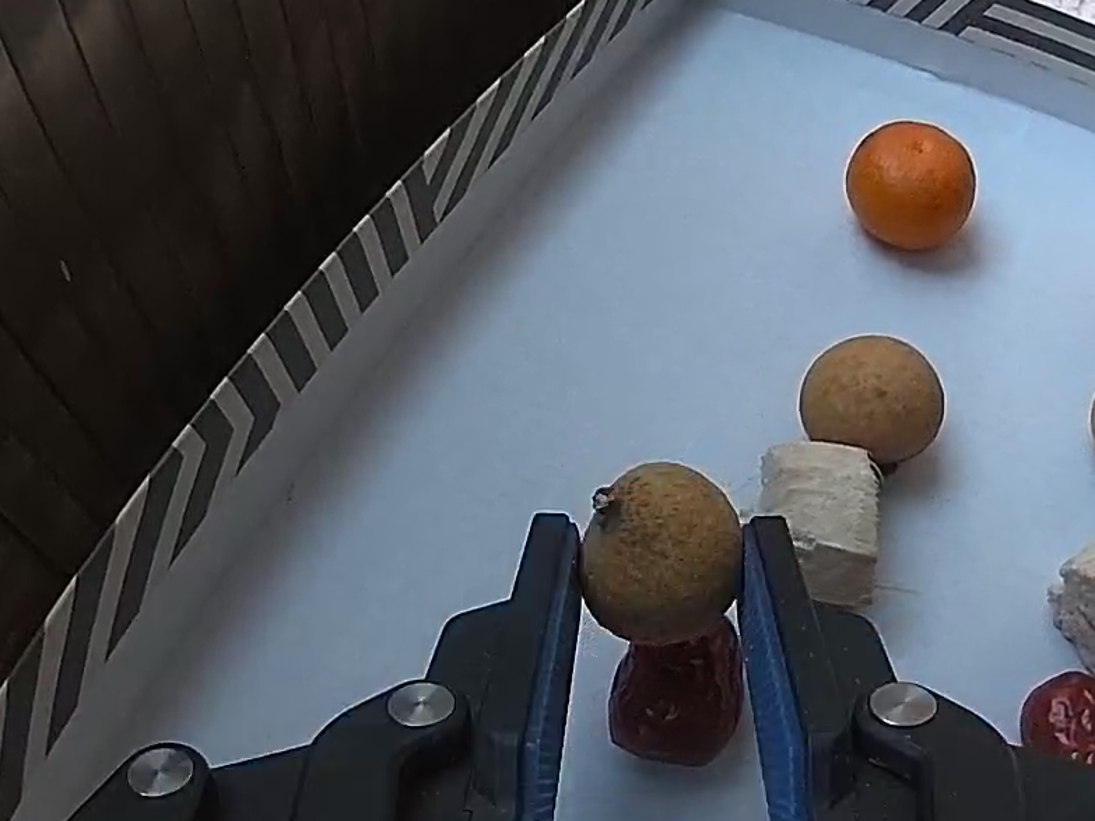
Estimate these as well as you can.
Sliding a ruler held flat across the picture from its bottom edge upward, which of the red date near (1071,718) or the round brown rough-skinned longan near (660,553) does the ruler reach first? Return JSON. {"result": "the red date"}
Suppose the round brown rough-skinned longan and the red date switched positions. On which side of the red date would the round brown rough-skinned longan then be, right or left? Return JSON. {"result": "right"}
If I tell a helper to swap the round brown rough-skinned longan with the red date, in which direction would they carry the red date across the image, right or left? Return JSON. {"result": "left"}
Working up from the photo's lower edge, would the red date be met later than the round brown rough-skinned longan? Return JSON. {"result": "no"}
